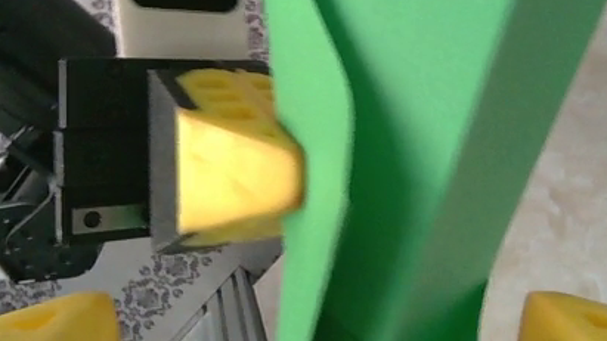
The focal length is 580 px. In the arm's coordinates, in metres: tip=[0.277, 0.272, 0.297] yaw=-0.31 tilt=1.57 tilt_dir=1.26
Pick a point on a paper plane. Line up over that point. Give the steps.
Paper plane: pixel (434, 96)
Spot straight below the gripper: below the image
Offset right in the image ≈ 0.033 m
Offset up in the image ≈ 0.036 m
Image right, in the arm's axes = (cos(yaw), sin(yaw)) = (cos(-0.31), sin(-0.31)) = (0.952, -0.305)
Image up, in the arm's axes = (-sin(yaw), cos(yaw)) = (0.305, 0.952)
Move = offset right × image right + offset up × image up = 0.033 × (0.952, -0.305) + 0.036 × (0.305, 0.952) = (0.042, 0.024) m
New position = tip + move = (0.277, 0.272) + (0.042, 0.024) = (0.319, 0.296) m
Distance to move = √(0.042² + 0.024²) = 0.048 m
Lined up to begin with (within 0.02 m)? 0.048 ≥ 0.02, so no
